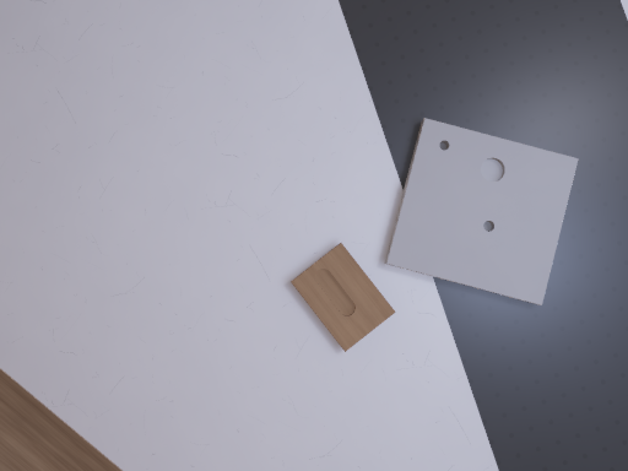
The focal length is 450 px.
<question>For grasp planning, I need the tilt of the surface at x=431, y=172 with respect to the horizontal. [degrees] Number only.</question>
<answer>0</answer>
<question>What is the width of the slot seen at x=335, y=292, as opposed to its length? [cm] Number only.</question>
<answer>1.2</answer>
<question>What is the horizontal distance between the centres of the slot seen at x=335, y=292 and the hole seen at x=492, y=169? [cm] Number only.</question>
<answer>14.4</answer>
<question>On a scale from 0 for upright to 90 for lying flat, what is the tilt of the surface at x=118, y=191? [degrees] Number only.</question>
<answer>90</answer>
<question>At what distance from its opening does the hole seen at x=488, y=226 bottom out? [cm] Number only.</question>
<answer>0.5</answer>
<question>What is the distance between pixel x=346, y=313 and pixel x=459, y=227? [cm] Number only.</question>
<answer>10.2</answer>
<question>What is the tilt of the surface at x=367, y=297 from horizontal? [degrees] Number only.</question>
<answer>0</answer>
